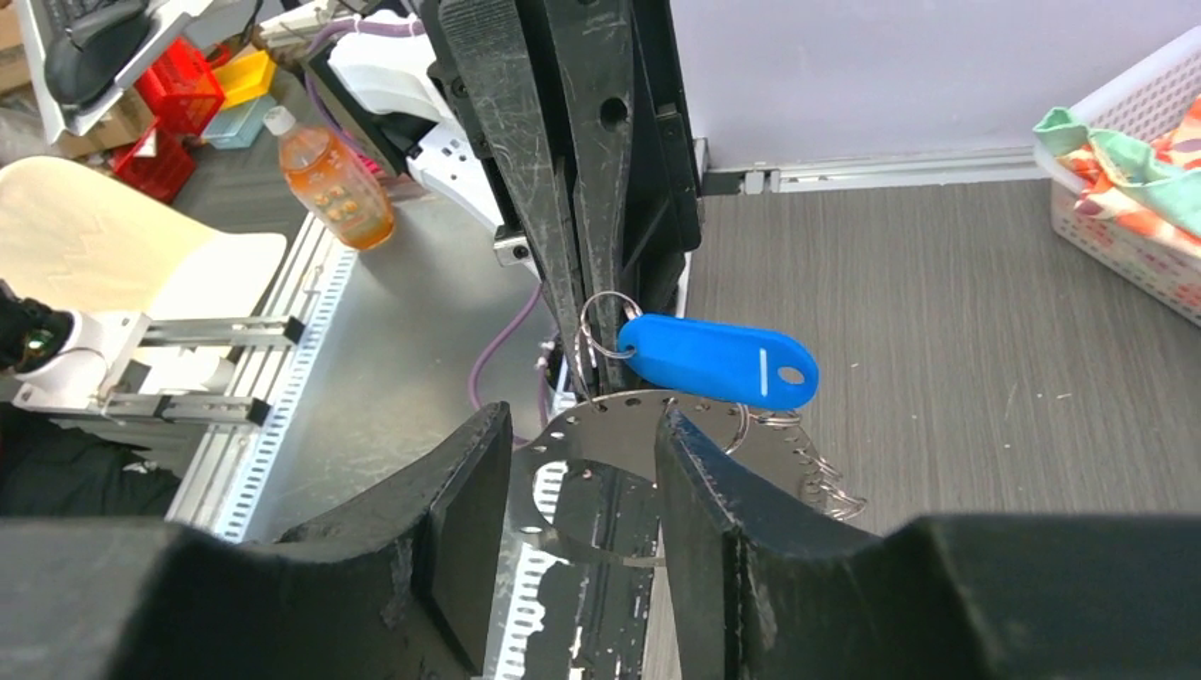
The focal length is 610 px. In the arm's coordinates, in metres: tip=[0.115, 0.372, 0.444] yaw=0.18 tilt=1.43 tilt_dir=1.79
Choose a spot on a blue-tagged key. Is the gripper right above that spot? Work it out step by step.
Blue-tagged key: at (740, 364)
Where the gripper would land: (591, 439)
Offset right in the image ≈ 0.040 m
Offset up in the image ≈ 0.005 m
Image right, in the arm's axes = (cos(yaw), sin(yaw)) = (cos(0.18), sin(0.18)) = (0.984, 0.179)
Image up, in the arm's axes = (-sin(yaw), cos(yaw)) = (-0.179, 0.984)
Move = offset right * image right + offset up * image up = 0.040 * (0.984, 0.179) + 0.005 * (-0.179, 0.984) = (0.038, 0.012) m
Target = tip + move = (0.115, 0.372) + (0.038, 0.012) = (0.153, 0.384) m
Length of the move = sqrt(0.038^2 + 0.012^2) = 0.040 m
Lined up (within 0.02 m)? 0.040 >= 0.02, so no
